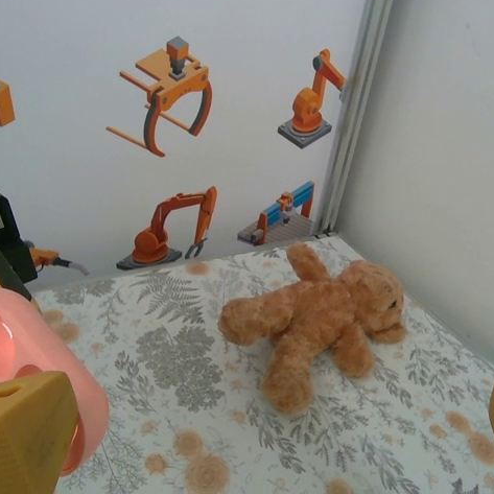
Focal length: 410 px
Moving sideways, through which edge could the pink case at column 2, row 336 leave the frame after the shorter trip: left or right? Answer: left
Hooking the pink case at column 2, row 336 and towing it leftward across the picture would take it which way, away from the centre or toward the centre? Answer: away from the centre
